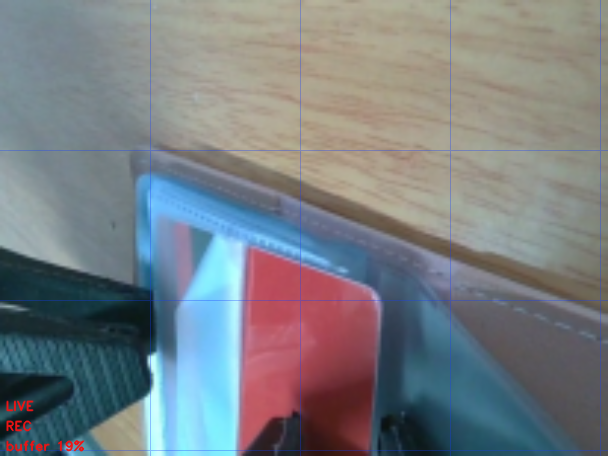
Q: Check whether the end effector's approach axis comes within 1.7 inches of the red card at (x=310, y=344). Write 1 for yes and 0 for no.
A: 1
